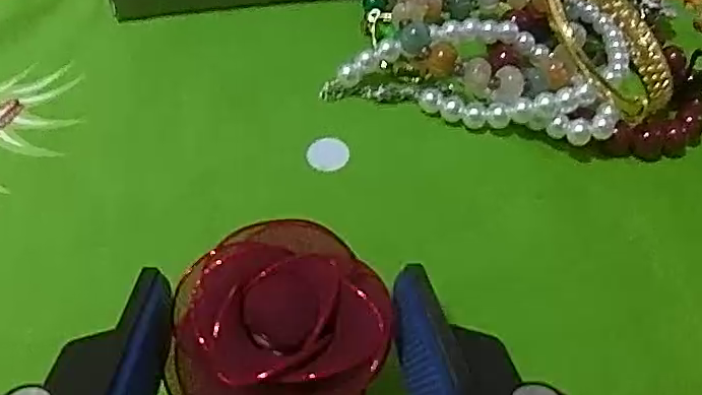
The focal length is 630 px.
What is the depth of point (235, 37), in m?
0.213
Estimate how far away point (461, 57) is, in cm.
18.8
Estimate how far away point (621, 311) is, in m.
0.144
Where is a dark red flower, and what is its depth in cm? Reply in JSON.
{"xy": [282, 326], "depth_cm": 10.5}
